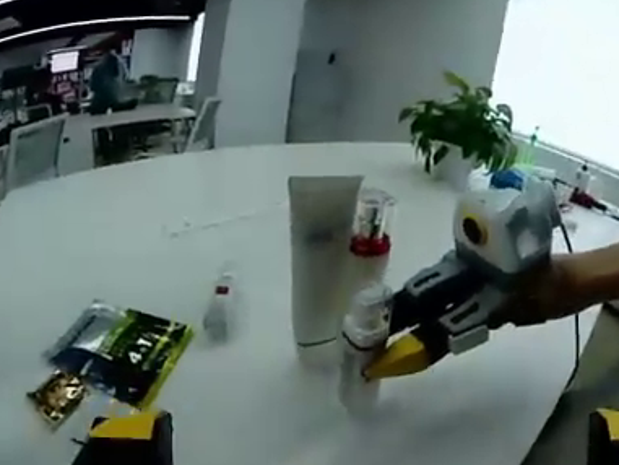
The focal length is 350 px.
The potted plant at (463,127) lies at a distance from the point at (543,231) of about 82.7 cm.
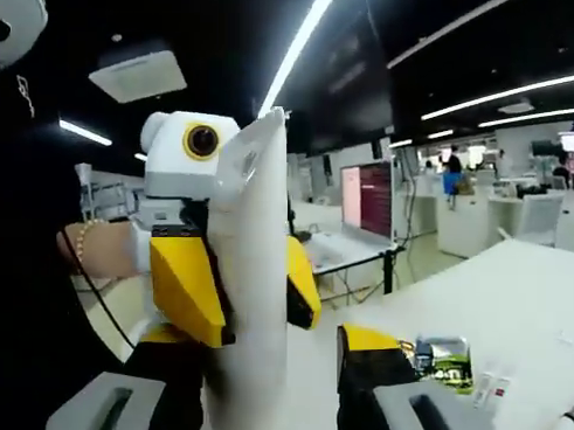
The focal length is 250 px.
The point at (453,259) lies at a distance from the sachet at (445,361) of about 272.8 cm.
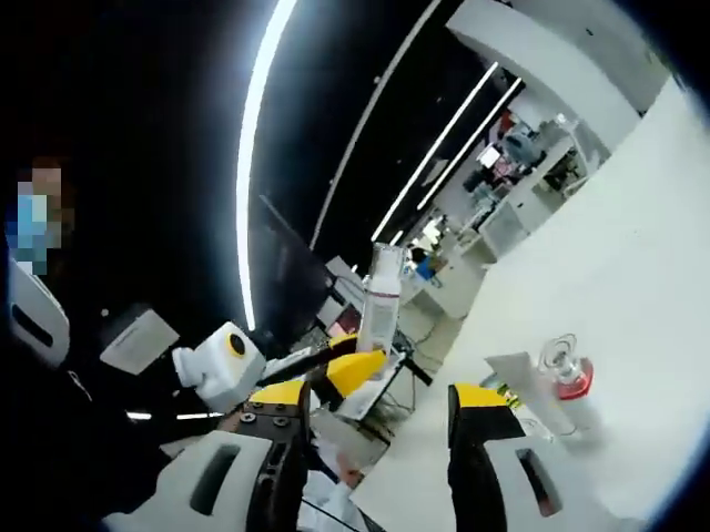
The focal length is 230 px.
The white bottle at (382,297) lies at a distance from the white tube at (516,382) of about 16.0 cm.
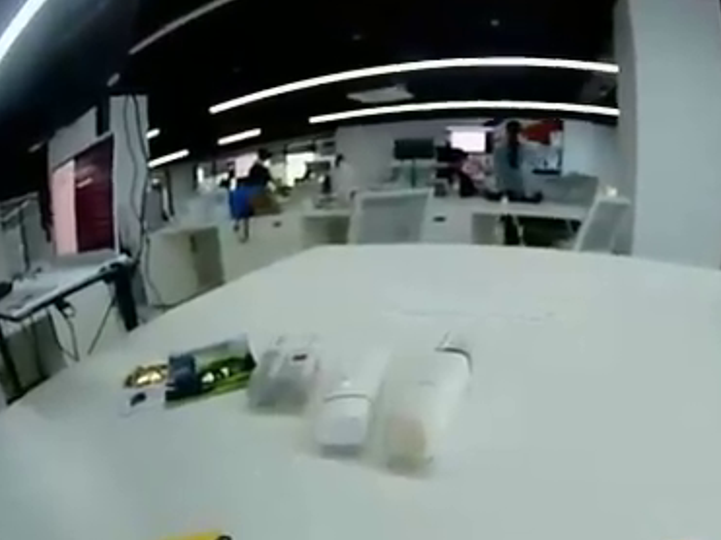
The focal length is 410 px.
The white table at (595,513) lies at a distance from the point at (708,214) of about 296.4 cm.
